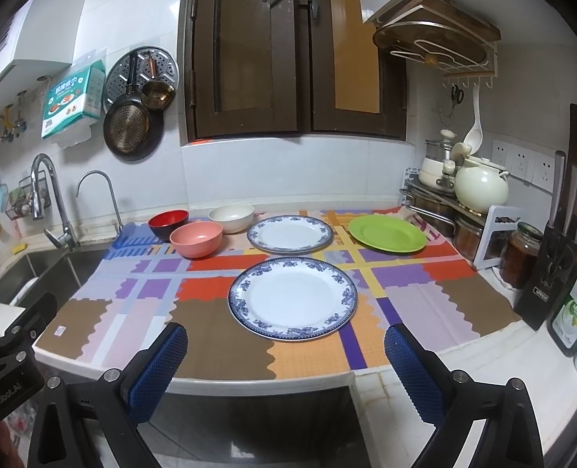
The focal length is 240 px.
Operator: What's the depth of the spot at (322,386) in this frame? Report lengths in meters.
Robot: About 0.254 m from the camera.
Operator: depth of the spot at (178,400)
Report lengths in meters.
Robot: 0.255 m or so.
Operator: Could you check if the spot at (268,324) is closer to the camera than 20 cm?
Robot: Nope
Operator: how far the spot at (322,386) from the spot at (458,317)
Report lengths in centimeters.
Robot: It's about 26.3 cm.
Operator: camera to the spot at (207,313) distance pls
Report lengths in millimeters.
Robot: 355 mm, roughly.
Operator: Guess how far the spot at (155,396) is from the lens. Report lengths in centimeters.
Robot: Roughly 6.4 cm from the viewpoint.
